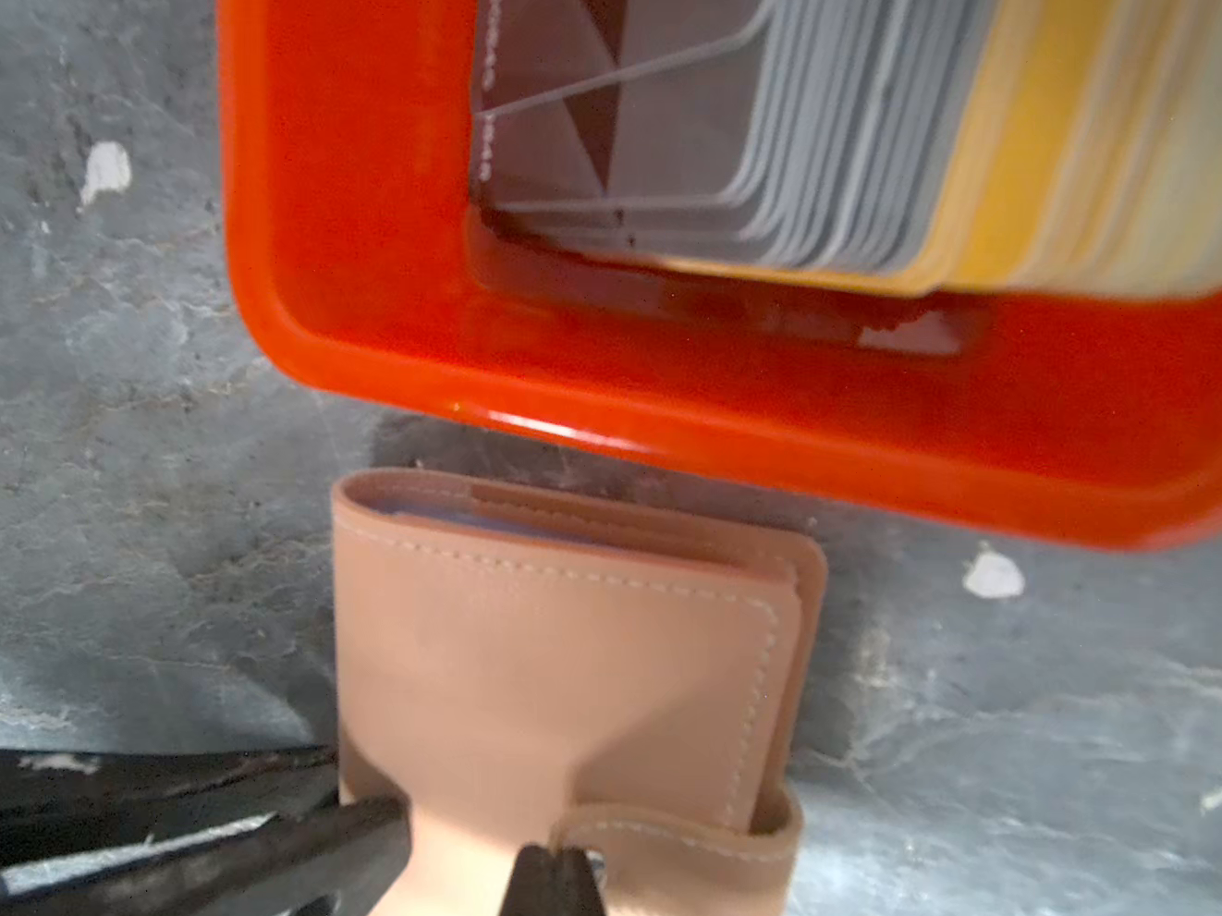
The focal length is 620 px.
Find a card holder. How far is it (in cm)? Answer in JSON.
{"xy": [576, 642], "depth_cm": 9.1}
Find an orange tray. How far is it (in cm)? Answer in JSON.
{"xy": [1211, 431], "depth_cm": 4.9}
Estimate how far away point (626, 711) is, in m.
0.092
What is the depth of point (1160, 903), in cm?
9.9
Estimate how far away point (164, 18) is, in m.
0.100
